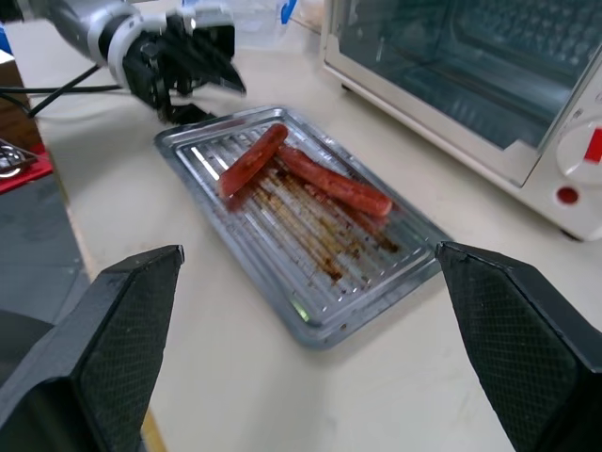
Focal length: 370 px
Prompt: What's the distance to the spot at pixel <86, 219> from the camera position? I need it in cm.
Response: 28.6 cm.

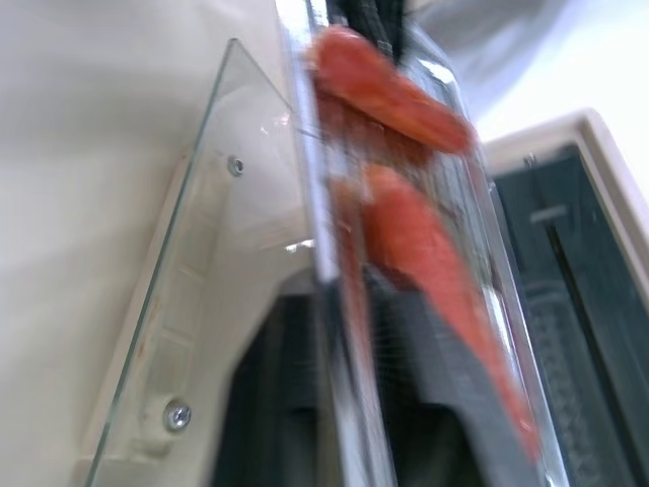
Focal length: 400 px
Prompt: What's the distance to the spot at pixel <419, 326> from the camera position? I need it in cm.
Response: 6.9 cm.

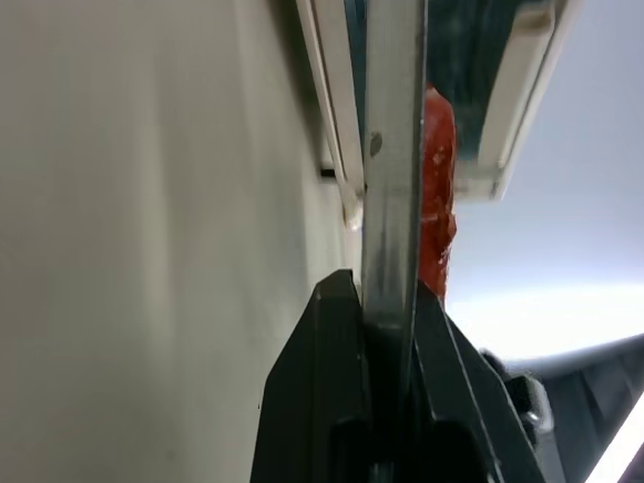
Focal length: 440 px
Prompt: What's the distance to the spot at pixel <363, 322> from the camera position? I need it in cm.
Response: 6.6 cm.

